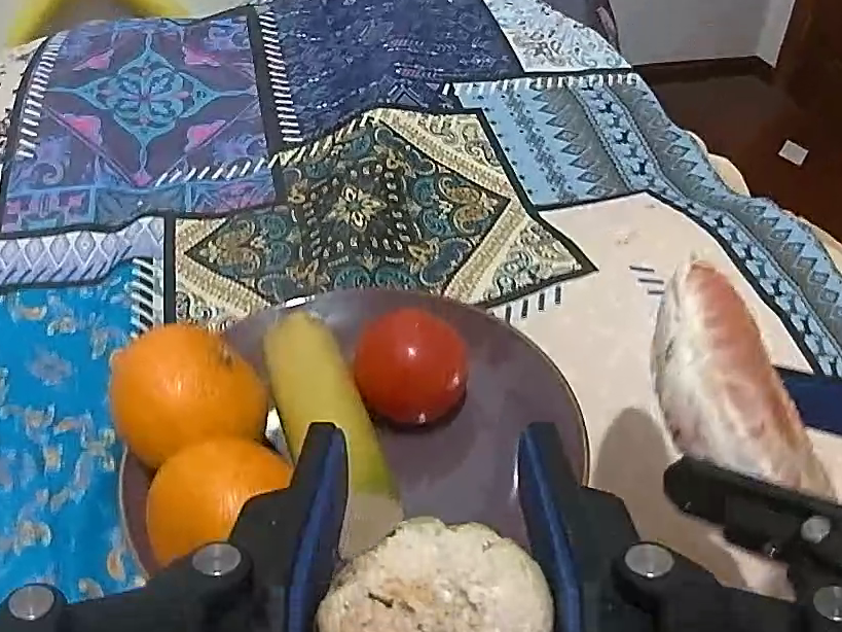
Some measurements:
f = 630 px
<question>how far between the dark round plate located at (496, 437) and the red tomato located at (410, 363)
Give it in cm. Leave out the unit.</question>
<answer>5.1</answer>
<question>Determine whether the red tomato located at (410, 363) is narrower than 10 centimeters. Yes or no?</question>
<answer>Yes</answer>
